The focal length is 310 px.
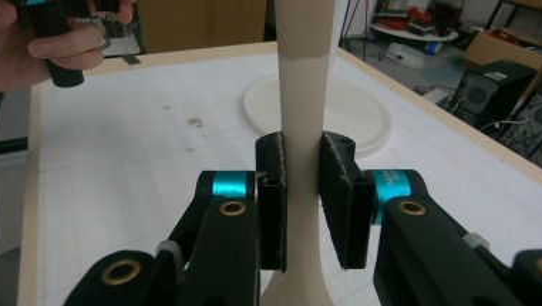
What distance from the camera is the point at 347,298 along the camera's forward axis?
239 mm

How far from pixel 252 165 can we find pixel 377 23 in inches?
112.31

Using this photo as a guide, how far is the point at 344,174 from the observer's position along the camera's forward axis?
0.076m

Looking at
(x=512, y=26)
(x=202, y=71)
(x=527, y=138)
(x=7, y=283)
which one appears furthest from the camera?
(x=512, y=26)

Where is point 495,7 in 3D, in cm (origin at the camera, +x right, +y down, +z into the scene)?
(187.5, -121.2, 254.6)

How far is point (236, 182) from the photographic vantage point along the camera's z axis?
0.247ft

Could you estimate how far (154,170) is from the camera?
12.77 inches

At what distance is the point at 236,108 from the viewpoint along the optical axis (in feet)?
1.415

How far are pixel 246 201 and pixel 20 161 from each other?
4.818ft

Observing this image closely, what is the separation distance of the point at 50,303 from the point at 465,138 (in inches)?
19.45

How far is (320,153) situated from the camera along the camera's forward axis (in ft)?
0.300

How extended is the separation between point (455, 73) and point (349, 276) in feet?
8.792

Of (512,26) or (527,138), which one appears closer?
(527,138)

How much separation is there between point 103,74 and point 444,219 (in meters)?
0.521

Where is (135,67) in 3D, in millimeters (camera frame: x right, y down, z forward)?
(-223, -141, 504)

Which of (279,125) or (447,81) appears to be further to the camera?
(447,81)

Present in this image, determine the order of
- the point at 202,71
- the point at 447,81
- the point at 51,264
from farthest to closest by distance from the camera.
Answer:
the point at 447,81 > the point at 202,71 > the point at 51,264

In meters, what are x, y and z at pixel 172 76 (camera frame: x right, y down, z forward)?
(-0.156, -0.122, 0.489)

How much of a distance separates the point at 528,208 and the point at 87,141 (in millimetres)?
493

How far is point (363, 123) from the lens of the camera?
415 millimetres

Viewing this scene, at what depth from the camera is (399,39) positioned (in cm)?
278.8

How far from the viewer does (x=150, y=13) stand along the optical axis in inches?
60.00

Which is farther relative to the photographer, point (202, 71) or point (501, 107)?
point (501, 107)
